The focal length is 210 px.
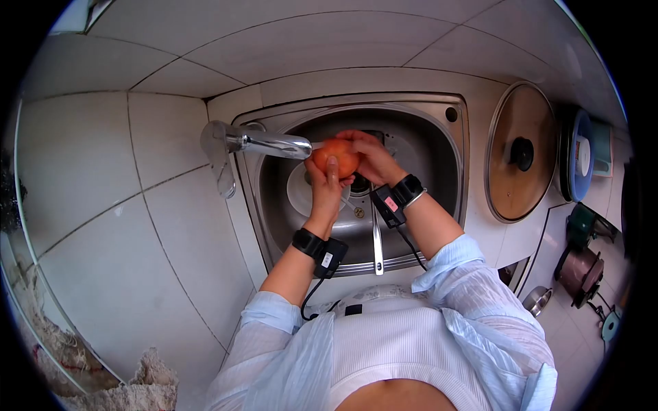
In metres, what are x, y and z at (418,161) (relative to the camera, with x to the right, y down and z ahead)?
(0.263, -0.127, 0.489)

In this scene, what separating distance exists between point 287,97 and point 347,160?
162mm

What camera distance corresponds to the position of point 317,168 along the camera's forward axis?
0.379 m

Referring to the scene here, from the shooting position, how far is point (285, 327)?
286 millimetres

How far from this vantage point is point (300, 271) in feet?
1.127

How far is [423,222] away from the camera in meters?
0.306

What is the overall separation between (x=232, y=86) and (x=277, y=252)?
1.213 feet

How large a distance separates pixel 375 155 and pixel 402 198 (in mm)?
83

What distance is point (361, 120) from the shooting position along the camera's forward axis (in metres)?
0.504

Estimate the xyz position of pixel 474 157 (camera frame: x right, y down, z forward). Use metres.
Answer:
(0.346, -0.118, 0.358)

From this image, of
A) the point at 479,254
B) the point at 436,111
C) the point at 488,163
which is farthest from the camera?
the point at 436,111

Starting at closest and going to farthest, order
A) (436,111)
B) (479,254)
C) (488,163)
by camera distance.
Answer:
(479,254) → (488,163) → (436,111)

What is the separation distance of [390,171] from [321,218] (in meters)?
0.140

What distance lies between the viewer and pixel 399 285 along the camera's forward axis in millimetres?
414

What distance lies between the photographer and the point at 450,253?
269 millimetres

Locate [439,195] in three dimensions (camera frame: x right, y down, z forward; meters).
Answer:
(0.329, -0.042, 0.497)

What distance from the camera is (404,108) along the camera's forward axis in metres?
0.343

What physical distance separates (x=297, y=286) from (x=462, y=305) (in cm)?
26.2

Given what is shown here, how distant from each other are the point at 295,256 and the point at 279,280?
5.1 centimetres

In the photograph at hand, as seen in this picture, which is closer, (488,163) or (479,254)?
(479,254)

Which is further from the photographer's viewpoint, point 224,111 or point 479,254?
point 224,111

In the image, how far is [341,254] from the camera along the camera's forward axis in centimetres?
33.1
